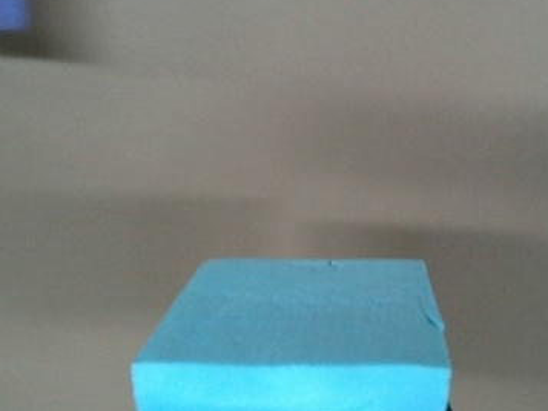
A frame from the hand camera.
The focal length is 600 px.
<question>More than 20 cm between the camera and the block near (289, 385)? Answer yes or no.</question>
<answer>no</answer>
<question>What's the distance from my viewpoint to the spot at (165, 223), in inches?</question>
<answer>11.0</answer>
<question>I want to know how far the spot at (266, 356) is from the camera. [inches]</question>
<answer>4.6</answer>
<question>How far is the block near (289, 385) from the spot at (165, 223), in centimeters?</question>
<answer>17.5</answer>
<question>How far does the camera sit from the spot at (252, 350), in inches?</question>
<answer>4.7</answer>
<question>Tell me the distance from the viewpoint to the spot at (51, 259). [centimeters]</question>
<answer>29.2</answer>
